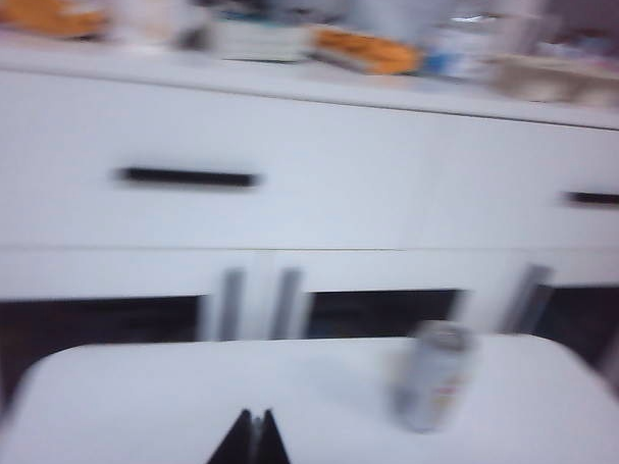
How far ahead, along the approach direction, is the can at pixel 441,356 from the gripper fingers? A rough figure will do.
Roughly 29 cm
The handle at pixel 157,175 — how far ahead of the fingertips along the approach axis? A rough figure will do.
Roughly 41 cm
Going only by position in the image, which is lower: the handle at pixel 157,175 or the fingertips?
The fingertips
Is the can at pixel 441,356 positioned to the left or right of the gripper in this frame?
Right
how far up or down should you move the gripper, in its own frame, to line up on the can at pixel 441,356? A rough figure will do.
25 cm down
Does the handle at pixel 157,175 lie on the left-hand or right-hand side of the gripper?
Left
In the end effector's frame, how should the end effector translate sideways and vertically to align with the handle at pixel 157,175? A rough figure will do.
15 cm left; 10 cm down
